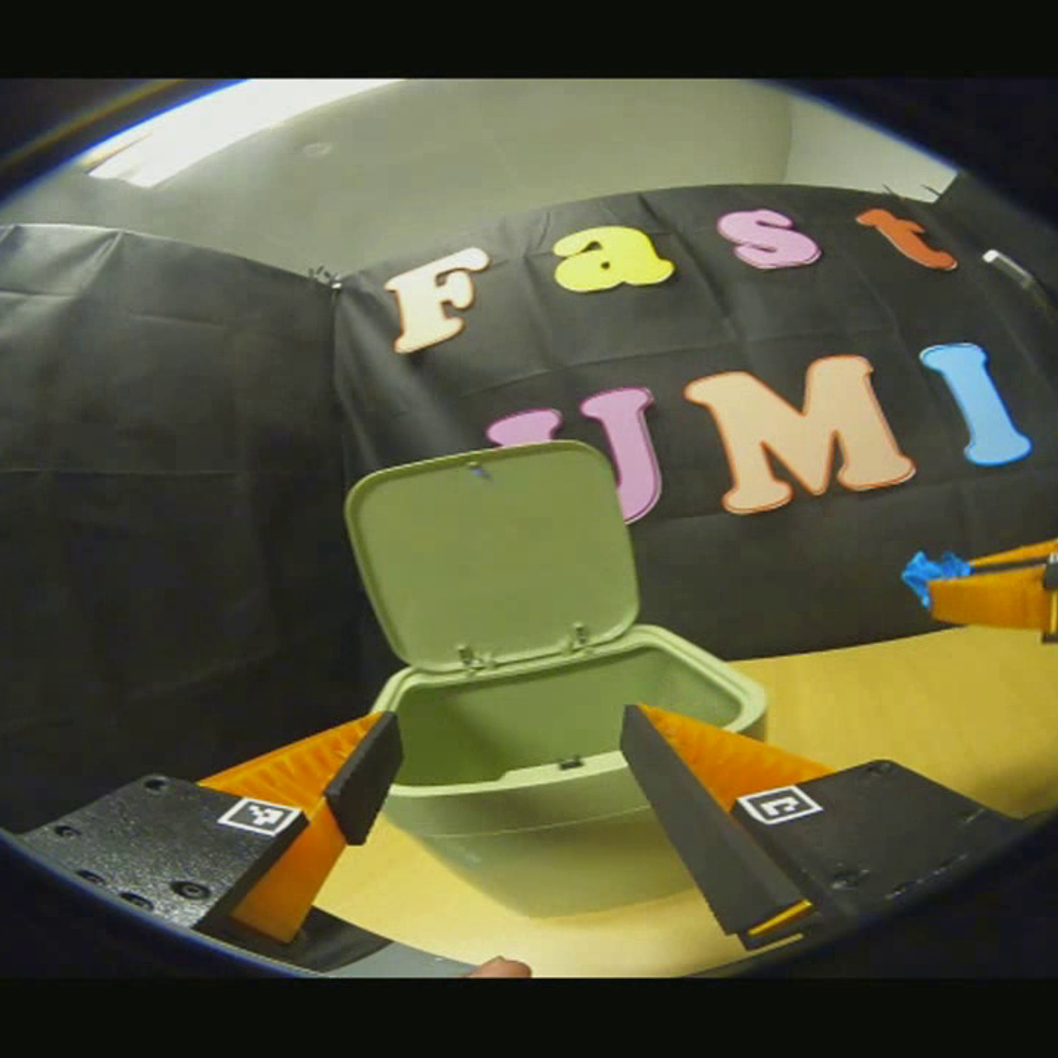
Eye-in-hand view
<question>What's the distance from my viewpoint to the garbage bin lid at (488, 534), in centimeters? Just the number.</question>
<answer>35.5</answer>
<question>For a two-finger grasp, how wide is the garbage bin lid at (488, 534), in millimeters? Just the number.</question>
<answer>212</answer>
